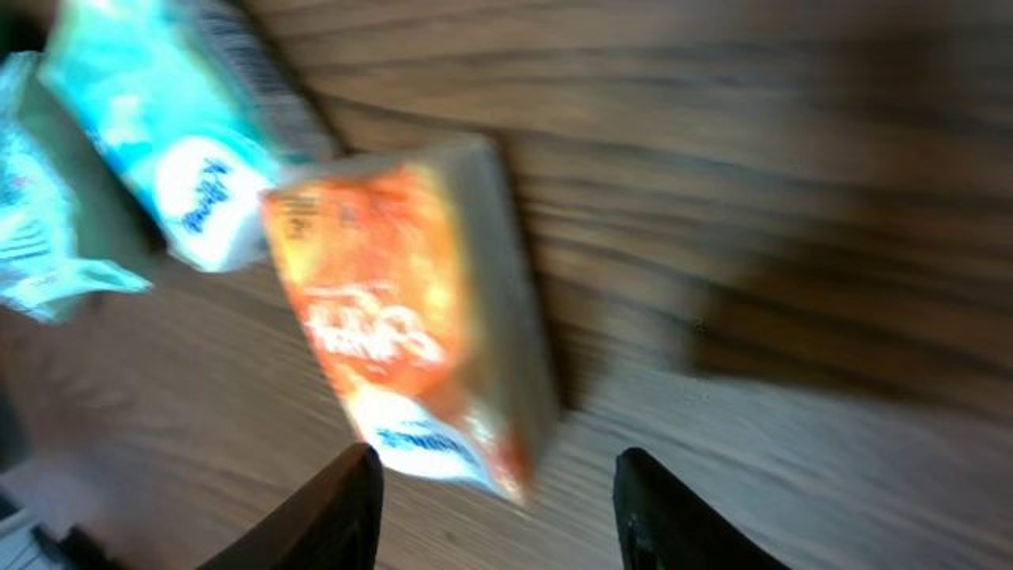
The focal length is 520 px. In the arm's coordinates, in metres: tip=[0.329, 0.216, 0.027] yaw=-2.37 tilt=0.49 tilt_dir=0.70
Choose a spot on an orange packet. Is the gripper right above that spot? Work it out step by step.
Orange packet: pixel (391, 231)
Spot straight below the gripper: (538, 421)
Error right in the picture ≈ -0.027 m
Error up in the picture ≈ 0.040 m
Picture right, in the arm's axes = (cos(yaw), sin(yaw)) = (cos(-2.37), sin(-2.37)) = (-0.717, -0.697)
Picture up, in the arm's axes = (-sin(yaw), cos(yaw)) = (0.697, -0.717)
Move = error right · picture right + error up · picture up = -0.027 · (-0.717, -0.697) + 0.040 · (0.697, -0.717) = (0.047, -0.010) m
Goal = tip + move = (0.329, 0.216) + (0.047, -0.010) = (0.376, 0.206) m
Length of the move = √(0.047² + (-0.010)²) = 0.048 m
Lined up (within 0.02 m)? 0.048 ≥ 0.02, so no
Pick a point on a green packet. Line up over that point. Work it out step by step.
Green packet: pixel (75, 252)
Spot straight below the gripper: (538, 421)
Error right in the picture ≈ -0.154 m
Error up in the picture ≈ 0.015 m
Picture right, in the arm's axes = (cos(yaw), sin(yaw)) = (cos(-2.37), sin(-2.37)) = (-0.717, -0.697)
Picture up, in the arm's axes = (-sin(yaw), cos(yaw)) = (0.697, -0.717)
Move = error right · picture right + error up · picture up = -0.154 · (-0.717, -0.697) + 0.015 · (0.697, -0.717) = (0.121, 0.097) m
Goal = tip + move = (0.329, 0.216) + (0.121, 0.097) = (0.450, 0.313) m
Length of the move = √(0.121² + 0.097²) = 0.155 m
Already lined up (within 0.02 m)? 0.155 ≥ 0.02, so no
